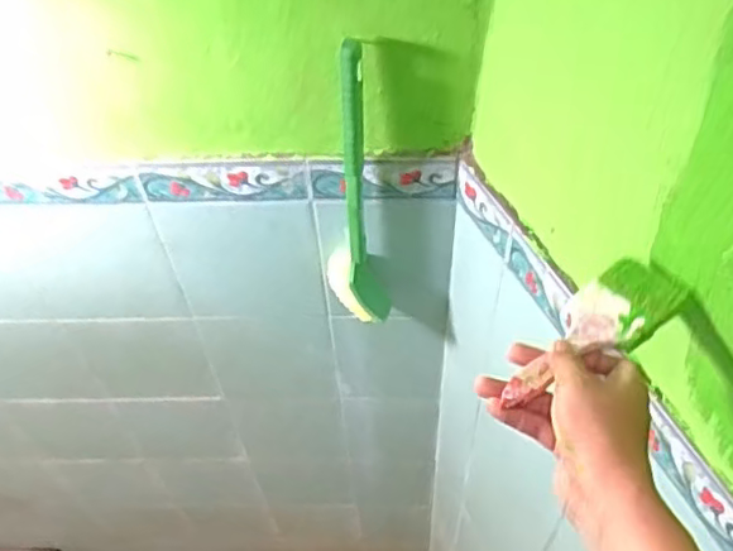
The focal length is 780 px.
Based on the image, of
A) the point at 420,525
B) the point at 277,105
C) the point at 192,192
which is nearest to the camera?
the point at 277,105

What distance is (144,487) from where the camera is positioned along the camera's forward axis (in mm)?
1739

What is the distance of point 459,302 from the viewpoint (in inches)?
43.67

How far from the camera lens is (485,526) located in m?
1.408

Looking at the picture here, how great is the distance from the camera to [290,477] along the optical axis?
1.665 m

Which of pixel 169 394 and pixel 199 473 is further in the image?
pixel 199 473

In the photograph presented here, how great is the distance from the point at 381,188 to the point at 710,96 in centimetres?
47.9

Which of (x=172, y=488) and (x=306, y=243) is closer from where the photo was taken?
(x=306, y=243)

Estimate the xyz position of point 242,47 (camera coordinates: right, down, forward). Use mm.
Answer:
(-127, -232, 791)

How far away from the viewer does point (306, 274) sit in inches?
43.29

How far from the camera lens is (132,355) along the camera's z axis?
1.332 meters

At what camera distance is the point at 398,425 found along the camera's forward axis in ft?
4.751

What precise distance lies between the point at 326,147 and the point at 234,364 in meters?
0.527

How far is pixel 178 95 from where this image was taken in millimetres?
855

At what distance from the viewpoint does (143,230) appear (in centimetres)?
101.2

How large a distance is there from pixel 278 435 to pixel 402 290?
508 mm

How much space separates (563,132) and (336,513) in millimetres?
1356

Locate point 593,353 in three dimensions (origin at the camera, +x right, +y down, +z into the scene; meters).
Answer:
(0.166, 0.057, 0.567)

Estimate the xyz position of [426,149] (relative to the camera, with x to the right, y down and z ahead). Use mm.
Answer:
(69, -145, 898)

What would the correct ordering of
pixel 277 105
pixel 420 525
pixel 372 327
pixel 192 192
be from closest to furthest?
pixel 277 105
pixel 192 192
pixel 372 327
pixel 420 525

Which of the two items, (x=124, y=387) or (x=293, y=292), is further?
(x=124, y=387)

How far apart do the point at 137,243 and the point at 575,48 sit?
0.630m

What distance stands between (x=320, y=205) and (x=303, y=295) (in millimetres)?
208
